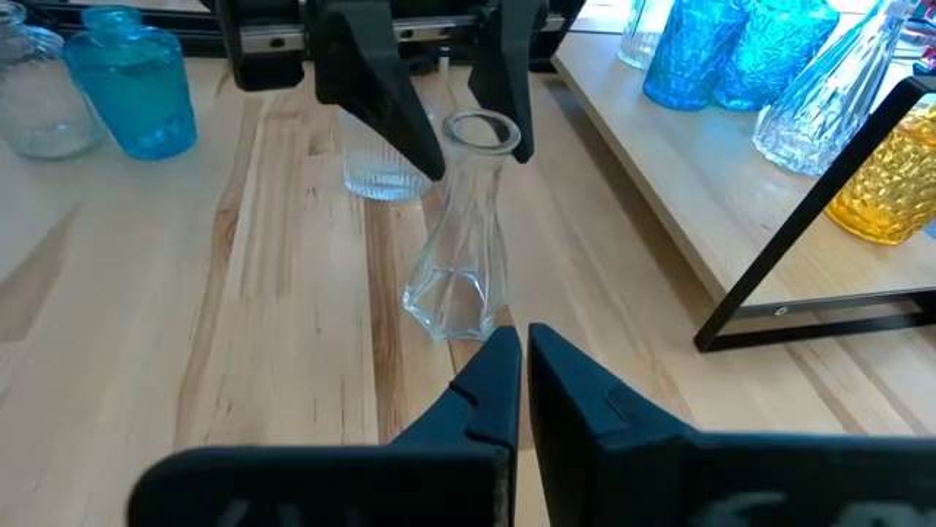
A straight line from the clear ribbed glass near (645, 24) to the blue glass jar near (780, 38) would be 13.3 cm long.
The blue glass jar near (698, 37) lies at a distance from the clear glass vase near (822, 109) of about 11.4 cm.
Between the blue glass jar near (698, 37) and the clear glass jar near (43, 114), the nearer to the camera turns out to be the clear glass jar.
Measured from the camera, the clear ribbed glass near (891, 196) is 31.4 cm away.
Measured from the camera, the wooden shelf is 36.7 cm away.
